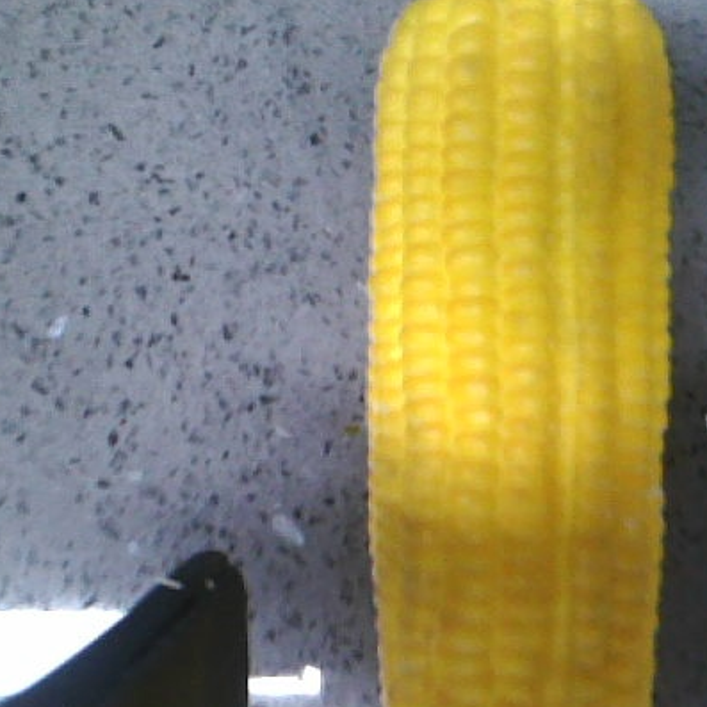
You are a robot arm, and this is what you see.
From the fingertips, the distance to the corn at (x=520, y=344) comes to 3.8 centimeters.
